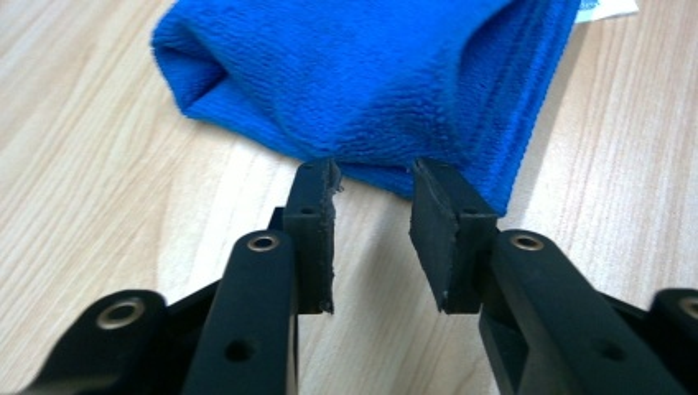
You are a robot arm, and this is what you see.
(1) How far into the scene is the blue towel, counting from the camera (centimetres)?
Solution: 15.4 cm from the camera.
